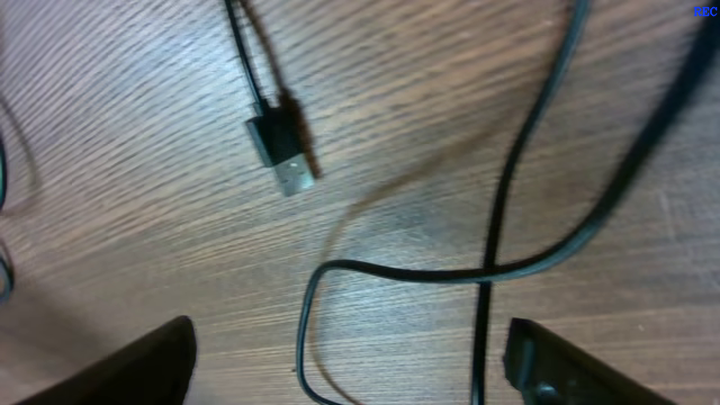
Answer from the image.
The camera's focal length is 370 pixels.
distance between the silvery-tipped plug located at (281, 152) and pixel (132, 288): 14.0 centimeters
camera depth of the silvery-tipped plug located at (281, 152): 11.8 centimeters
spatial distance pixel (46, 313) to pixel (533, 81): 30.8 centimeters
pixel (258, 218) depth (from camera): 14.6 centimeters
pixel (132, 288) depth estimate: 19.6 centimeters
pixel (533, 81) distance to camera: 9.6 centimeters
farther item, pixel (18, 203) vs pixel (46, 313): Pixel (46, 313)
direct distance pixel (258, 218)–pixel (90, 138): 8.0 centimeters
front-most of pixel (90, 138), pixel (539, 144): Pixel (539, 144)
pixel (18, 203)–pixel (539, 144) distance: 24.6 centimeters
